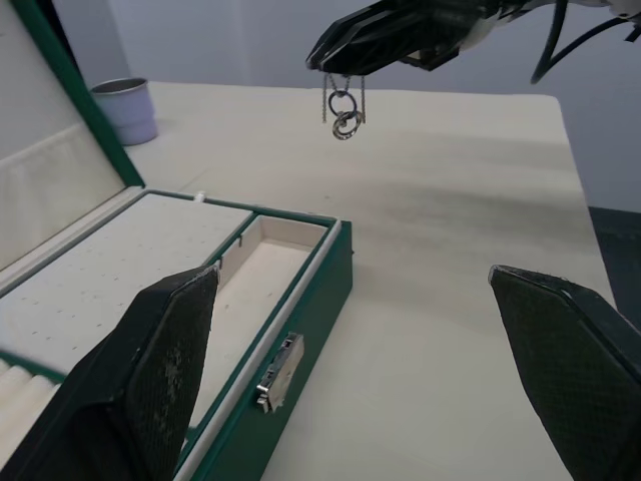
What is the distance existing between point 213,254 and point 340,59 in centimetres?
13.0

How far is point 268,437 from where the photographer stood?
0.185 metres

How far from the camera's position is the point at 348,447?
0.637 ft

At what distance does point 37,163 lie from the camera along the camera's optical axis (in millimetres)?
260

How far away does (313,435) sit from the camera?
0.657 feet

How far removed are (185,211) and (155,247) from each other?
0.038 meters

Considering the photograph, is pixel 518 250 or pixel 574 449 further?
pixel 518 250

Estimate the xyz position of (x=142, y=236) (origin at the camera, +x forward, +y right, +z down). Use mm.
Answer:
(254, -113, -1)

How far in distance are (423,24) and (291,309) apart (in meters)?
0.167

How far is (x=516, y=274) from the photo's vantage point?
89 mm

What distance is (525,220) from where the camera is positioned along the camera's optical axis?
33.7 cm

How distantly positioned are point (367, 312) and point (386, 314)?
1.3 centimetres

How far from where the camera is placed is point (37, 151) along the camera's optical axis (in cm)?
26.1

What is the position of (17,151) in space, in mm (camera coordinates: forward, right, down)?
(251, -192, -55)

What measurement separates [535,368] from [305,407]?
15.6cm

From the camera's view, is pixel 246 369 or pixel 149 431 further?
pixel 246 369

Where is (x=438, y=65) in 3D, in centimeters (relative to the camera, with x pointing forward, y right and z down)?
(23.7, 7.1, -10.4)

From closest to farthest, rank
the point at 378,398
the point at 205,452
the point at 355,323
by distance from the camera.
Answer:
the point at 205,452 → the point at 378,398 → the point at 355,323

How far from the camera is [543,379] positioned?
7.8cm

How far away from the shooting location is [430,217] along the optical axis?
0.349 meters

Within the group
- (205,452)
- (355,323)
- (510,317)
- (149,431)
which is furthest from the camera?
(355,323)

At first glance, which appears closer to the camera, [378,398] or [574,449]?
[574,449]

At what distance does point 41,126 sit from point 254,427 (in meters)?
0.242
